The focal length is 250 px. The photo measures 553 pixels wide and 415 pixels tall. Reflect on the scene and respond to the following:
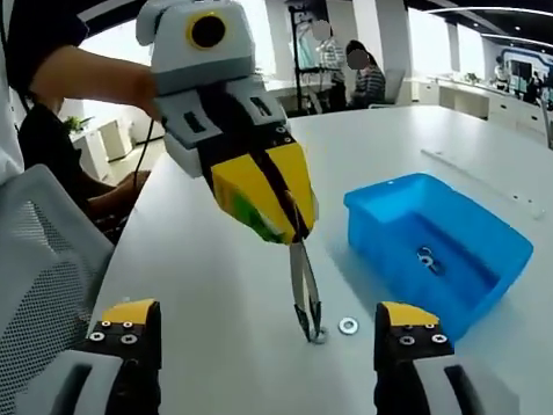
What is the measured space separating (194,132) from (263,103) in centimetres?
5.2

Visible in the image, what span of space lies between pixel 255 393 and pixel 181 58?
0.22 metres

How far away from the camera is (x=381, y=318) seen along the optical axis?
134 mm

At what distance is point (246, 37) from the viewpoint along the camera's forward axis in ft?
0.46

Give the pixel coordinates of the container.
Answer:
(477, 260)

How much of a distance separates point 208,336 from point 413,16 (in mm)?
5672

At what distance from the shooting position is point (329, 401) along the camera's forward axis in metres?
0.12

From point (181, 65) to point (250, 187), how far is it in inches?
3.89

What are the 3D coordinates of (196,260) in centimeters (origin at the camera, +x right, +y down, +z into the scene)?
(-8.5, 5.7, 24.7)

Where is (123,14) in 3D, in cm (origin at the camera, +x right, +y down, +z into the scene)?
(-274.1, -343.4, 269.1)

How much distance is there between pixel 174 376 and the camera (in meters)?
0.14

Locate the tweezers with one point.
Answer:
(303, 289)

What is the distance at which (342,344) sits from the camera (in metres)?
0.15

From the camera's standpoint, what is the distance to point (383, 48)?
3119 mm

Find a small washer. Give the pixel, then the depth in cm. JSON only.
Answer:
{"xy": [348, 324], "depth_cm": 16.6}

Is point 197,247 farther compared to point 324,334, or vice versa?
point 197,247

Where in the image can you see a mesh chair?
(4, 296)

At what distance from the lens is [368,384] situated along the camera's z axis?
4.76 inches

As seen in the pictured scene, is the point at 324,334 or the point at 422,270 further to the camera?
the point at 324,334

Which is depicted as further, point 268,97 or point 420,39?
point 420,39

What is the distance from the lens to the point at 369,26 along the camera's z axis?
10.129ft
